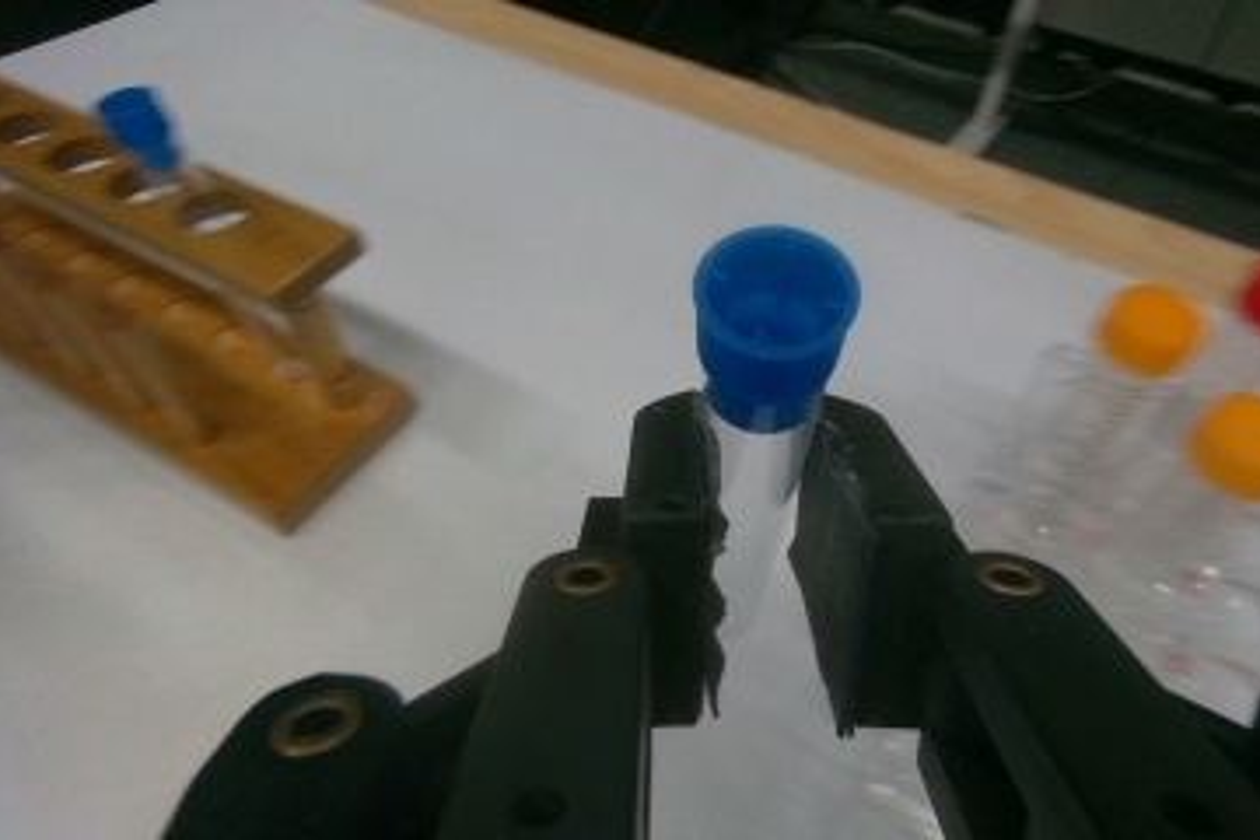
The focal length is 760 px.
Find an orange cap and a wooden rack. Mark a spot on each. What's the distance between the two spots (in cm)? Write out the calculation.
Orange cap: at (1149, 327), depth ≈ 16.8 cm
Wooden rack: at (134, 281), depth ≈ 31.6 cm
Difference across the image ≈ 33.4 cm
Depth difference = 31.6 − 16.8 = 14.8 cm
Distance = √(difference across the image² + depth difference²) = √(33.4² + 14.8²) = 36.5 cm
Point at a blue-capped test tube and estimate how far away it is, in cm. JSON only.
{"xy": [775, 278], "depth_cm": 8.0}
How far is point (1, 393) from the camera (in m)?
0.294
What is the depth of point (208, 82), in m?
0.452
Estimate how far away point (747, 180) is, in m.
0.409
